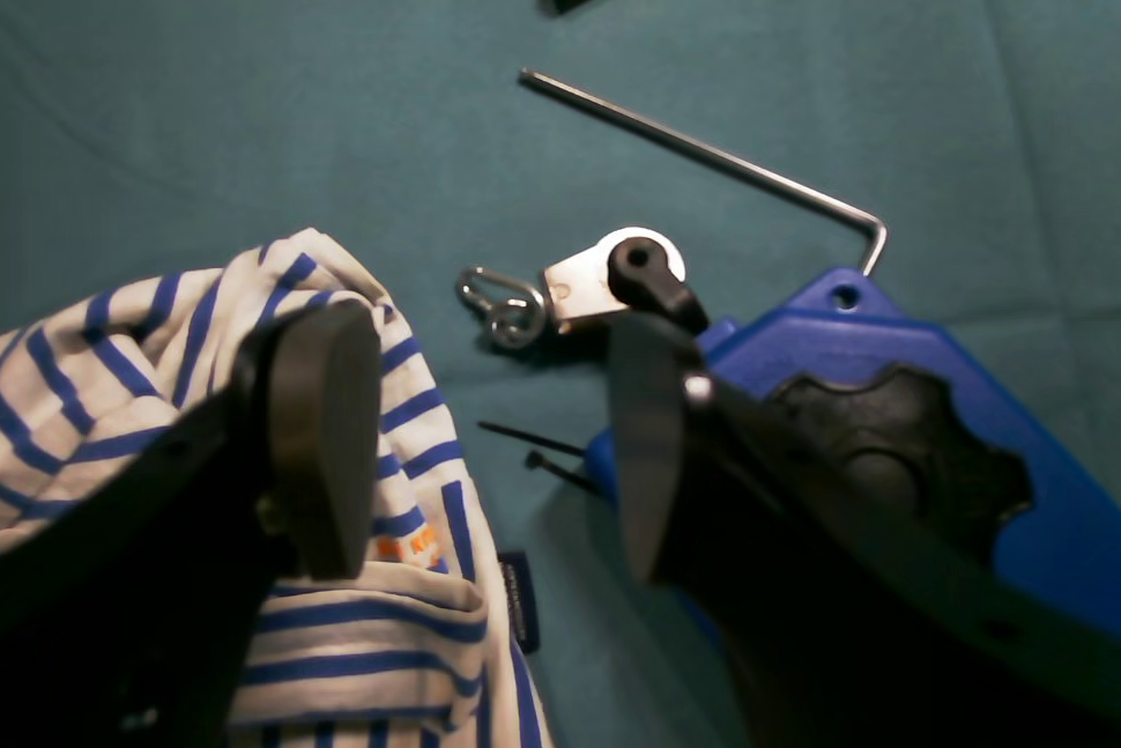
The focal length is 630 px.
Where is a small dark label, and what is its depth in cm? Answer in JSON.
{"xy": [511, 560], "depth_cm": 20.5}
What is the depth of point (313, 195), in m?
0.236
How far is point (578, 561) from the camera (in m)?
0.204
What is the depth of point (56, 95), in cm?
25.7
